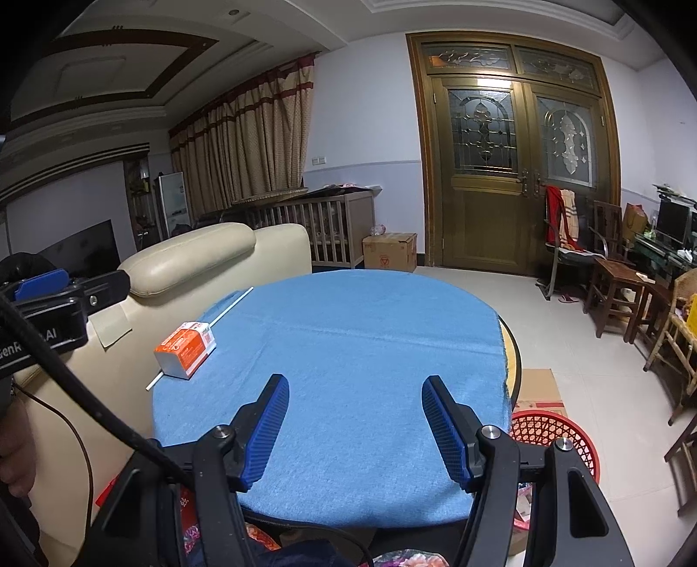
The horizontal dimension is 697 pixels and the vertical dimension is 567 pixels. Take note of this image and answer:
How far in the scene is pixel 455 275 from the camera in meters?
2.58

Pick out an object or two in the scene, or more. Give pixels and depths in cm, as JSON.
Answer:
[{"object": "red basket", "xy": [541, 429], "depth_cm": 38.2}, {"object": "thin white straw", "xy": [229, 308], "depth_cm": 80.1}]

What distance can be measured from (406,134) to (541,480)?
293.9 centimetres

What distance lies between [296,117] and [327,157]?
0.68 m

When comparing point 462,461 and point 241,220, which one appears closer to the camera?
point 462,461

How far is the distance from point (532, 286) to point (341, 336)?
7.838ft

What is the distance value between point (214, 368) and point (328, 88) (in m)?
3.20

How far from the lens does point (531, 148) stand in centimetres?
185.7

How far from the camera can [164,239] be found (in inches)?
139.17

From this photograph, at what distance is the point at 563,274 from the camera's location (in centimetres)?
210.5

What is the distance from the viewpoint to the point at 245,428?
81 mm

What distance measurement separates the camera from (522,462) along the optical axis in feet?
0.21

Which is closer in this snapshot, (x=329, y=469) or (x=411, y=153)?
(x=329, y=469)

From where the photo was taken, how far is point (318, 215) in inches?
93.17

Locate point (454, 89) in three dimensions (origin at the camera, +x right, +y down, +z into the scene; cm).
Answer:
(103.3, -221.0, 188.8)

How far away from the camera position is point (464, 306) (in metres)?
0.69

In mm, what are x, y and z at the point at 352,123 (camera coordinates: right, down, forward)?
(3, -2027, 2445)
